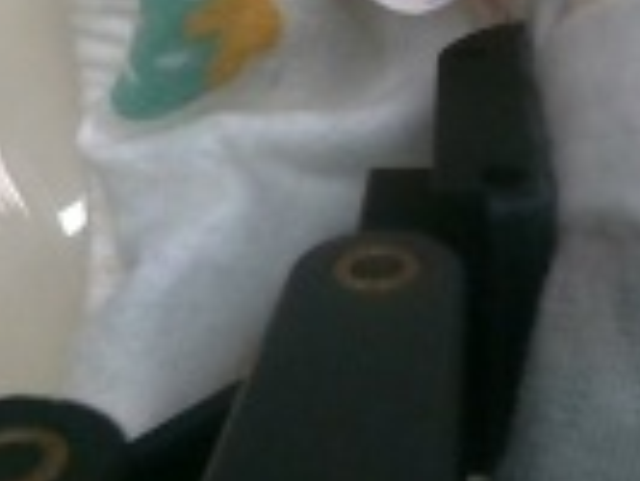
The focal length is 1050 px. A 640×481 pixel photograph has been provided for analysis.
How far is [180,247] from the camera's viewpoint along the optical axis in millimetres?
111

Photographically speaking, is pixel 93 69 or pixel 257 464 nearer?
pixel 257 464

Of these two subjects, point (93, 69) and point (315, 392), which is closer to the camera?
point (315, 392)

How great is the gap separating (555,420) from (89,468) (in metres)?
0.036

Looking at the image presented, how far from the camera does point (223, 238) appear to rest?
0.364 ft

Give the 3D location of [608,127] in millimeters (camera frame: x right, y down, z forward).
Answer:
(25, -10, 88)

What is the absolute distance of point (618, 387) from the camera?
0.082 metres

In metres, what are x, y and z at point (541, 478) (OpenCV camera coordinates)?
(0.018, 0.019, 0.082)

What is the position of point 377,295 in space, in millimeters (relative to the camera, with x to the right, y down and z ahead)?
(5, 4, 79)

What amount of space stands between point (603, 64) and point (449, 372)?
0.115ft

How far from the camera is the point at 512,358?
88 mm

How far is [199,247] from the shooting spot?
0.111m

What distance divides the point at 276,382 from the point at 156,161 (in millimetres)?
49

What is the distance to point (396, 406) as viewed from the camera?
6.8 centimetres

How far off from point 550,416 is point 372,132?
4.0 centimetres

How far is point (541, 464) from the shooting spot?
83 mm

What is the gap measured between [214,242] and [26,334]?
41 millimetres

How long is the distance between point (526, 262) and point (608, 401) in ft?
0.045

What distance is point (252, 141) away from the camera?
0.112 m

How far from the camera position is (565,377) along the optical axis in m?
0.083
